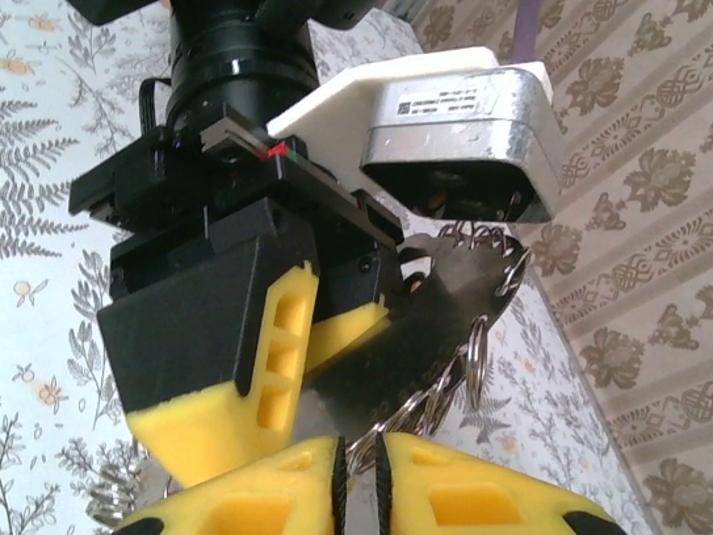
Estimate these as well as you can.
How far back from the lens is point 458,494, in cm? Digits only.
7.1
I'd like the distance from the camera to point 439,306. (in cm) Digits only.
14.9
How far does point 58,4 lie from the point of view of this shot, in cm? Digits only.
41.7
